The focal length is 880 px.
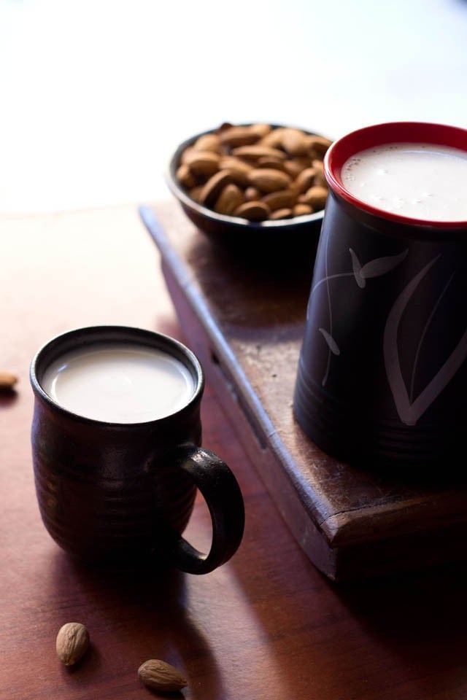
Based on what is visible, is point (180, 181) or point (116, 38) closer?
point (180, 181)

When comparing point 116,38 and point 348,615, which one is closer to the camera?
point 348,615

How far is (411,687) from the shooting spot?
0.55m

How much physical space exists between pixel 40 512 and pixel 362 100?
143 centimetres

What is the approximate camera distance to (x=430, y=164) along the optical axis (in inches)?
23.1

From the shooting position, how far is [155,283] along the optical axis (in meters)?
0.92

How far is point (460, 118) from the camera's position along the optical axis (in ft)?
5.39

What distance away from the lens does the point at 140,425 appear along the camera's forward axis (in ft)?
1.70

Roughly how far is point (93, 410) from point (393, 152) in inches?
10.5

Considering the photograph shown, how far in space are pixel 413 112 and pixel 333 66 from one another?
298mm

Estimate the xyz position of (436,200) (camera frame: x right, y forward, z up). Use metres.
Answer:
(0.12, 0.54, 0.09)

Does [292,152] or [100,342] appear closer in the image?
[100,342]

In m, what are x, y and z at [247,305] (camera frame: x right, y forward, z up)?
(0.01, 0.78, 0.04)

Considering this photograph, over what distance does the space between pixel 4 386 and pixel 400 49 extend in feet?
4.88

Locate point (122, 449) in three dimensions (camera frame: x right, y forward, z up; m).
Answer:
(-0.07, 0.53, -0.06)

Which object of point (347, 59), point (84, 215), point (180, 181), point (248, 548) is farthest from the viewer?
point (347, 59)

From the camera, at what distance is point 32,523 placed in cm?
64

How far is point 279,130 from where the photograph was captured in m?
0.90

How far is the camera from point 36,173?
1.51m

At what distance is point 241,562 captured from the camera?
2.06ft

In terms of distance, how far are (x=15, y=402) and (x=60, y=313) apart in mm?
133

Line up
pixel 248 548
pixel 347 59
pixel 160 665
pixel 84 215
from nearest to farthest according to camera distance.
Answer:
1. pixel 160 665
2. pixel 248 548
3. pixel 84 215
4. pixel 347 59

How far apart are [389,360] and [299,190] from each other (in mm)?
321
